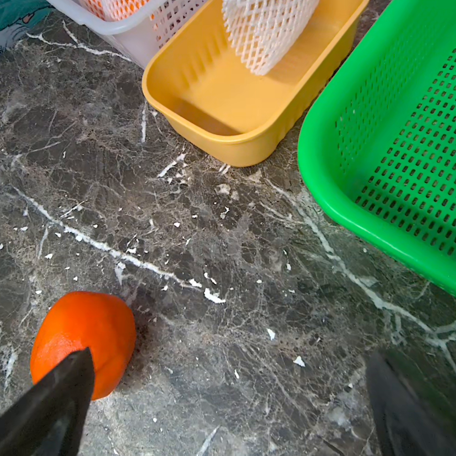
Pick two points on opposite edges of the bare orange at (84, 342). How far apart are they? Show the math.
Actual span: about 7.0 cm
Endpoints: (39, 330), (132, 355)
Span in pixels = sqrt((132 - 39)^2 + (355 - 330)^2) = 96 px
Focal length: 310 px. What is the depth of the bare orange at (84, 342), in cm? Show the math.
Distance from the camera = focal length * actual span / span in pixels = 310 * 7.0 / 96 = 22.6 cm
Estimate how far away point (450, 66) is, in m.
0.326
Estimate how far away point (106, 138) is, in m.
0.391
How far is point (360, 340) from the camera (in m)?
0.240
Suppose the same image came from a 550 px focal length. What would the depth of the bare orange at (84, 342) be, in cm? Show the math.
Distance from the camera = focal length * actual span / span in pixels = 550 * 7.0 / 96 = 40.1 cm
